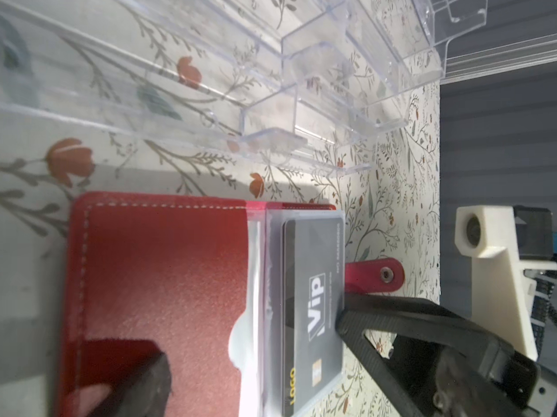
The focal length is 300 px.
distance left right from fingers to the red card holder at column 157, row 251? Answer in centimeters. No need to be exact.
5 centimeters to the left.

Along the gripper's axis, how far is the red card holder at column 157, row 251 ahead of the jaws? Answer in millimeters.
15 millimeters.

